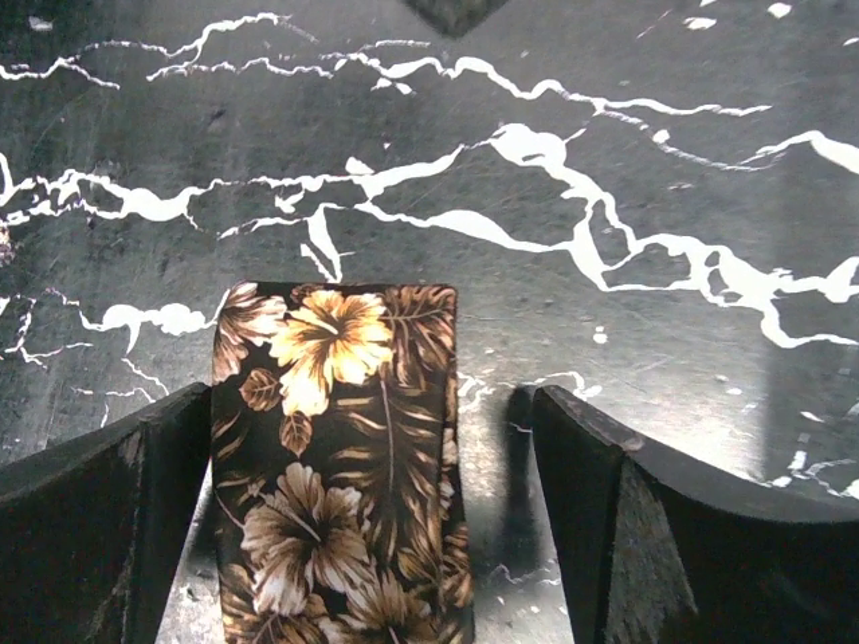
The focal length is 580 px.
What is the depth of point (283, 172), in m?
0.167
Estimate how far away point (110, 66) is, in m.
0.171
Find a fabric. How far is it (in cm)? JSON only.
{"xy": [334, 462], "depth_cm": 11.1}
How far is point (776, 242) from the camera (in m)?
0.163
